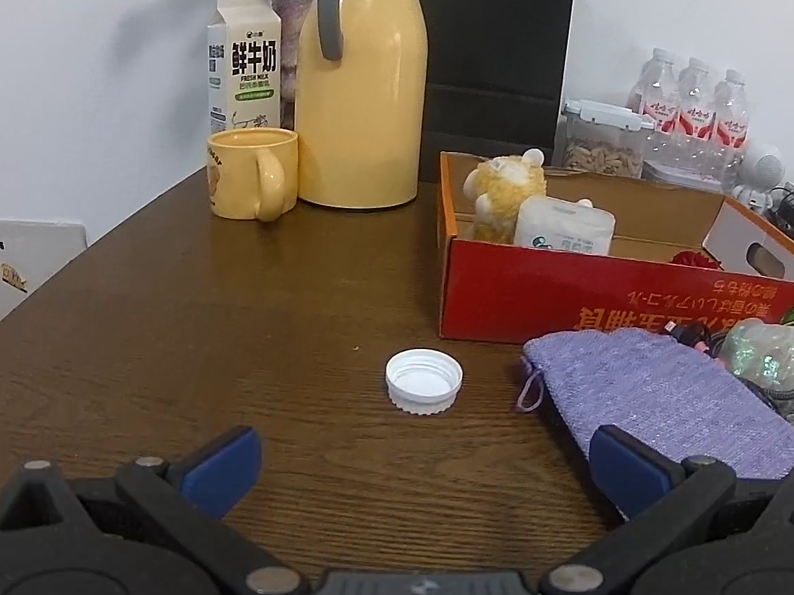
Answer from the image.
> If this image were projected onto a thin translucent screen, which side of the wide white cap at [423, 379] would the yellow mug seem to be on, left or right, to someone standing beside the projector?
Left.
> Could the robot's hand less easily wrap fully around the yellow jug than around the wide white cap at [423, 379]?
Yes.
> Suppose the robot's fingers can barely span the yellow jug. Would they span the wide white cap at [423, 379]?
Yes.
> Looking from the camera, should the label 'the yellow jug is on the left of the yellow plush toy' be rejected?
No.
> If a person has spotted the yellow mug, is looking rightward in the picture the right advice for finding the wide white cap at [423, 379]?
Yes.
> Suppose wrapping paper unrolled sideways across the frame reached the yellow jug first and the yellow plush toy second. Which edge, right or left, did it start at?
Left.
